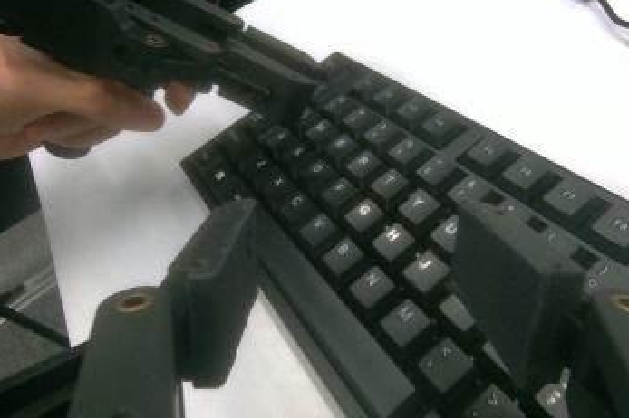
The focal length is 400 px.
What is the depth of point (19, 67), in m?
0.16
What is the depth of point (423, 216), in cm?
16.2
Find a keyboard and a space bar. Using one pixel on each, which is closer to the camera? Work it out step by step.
Keyboard: pixel (361, 178), depth ~ 18.6 cm
Space bar: pixel (381, 386), depth ~ 13.0 cm
Compare the depths: 13.0 < 18.6
Answer: space bar
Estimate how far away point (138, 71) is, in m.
0.15
